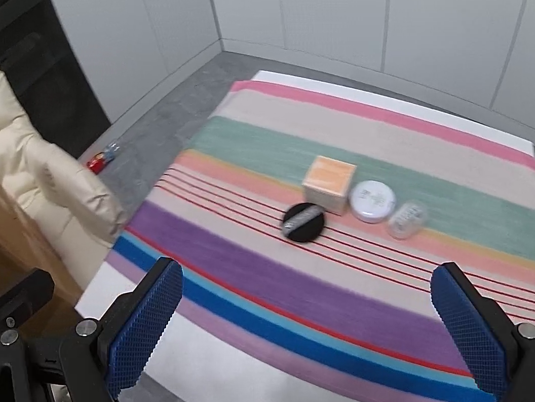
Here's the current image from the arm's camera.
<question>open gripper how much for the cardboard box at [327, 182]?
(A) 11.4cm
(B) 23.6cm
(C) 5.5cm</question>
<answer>C</answer>
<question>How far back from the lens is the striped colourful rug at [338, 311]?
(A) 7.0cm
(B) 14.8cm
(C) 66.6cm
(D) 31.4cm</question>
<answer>D</answer>
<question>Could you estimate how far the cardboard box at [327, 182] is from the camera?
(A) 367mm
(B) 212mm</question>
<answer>A</answer>
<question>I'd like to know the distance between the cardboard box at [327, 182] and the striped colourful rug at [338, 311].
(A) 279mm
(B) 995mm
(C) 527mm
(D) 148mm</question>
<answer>D</answer>
